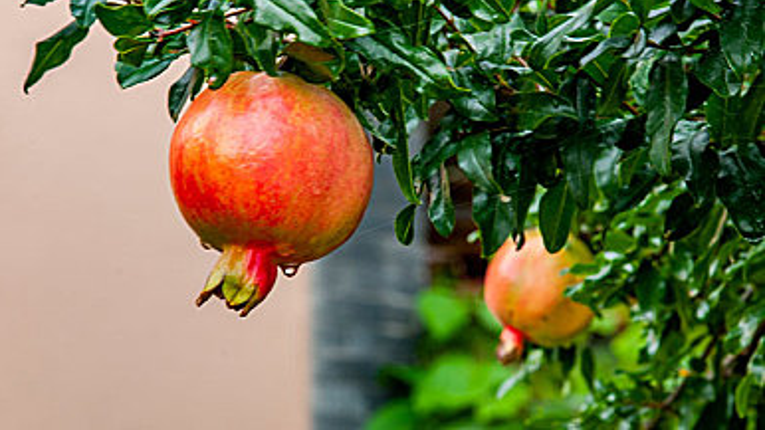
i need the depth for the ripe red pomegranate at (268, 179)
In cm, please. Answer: 83.1
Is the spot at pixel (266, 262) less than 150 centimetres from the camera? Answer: yes
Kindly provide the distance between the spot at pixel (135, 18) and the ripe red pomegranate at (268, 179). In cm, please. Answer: 10.6
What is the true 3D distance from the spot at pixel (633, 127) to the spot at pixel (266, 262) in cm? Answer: 22.8
